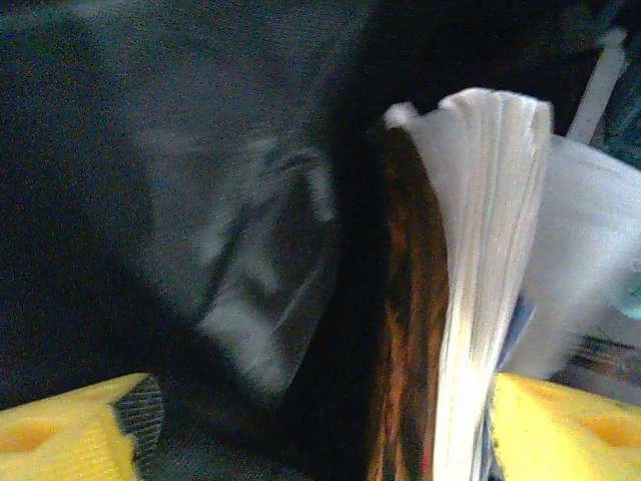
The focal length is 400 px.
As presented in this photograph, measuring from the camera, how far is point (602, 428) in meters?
0.071

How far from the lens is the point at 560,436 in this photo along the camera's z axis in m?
0.066

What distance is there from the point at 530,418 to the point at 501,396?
0.041 feet

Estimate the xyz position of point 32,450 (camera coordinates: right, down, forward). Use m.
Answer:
(-0.046, 0.033, 0.063)

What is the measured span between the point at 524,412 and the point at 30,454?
8.7 cm

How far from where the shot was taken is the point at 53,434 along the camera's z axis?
0.222ft

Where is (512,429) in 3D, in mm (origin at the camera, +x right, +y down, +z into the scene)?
(40, 39, 82)

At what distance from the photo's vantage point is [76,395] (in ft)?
0.264

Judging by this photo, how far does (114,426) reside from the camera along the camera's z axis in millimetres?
76

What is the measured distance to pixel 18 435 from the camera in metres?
0.070

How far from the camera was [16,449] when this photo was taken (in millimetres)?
64

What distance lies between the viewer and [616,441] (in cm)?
6.9

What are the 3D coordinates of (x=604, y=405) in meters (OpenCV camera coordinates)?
(0.053, 0.030, 0.073)

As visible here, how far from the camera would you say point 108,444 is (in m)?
0.074
